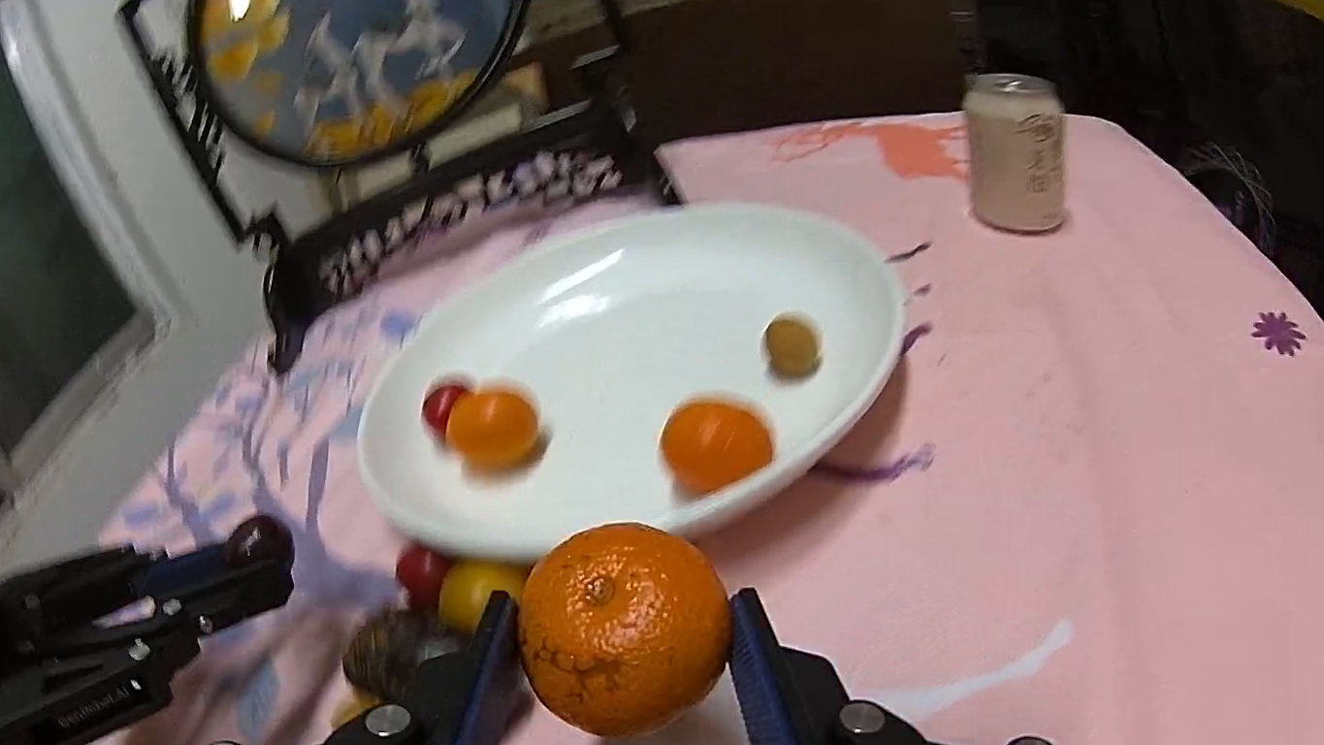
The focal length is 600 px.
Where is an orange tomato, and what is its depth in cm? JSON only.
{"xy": [714, 445], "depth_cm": 18.9}
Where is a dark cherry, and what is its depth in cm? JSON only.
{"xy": [261, 537], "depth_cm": 19.1}
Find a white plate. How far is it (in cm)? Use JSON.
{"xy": [628, 318], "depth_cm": 32.0}
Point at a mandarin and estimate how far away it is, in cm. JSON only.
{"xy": [623, 611], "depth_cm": 10.5}
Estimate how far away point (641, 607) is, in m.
0.10
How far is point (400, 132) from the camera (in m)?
0.42
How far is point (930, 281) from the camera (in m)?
0.27
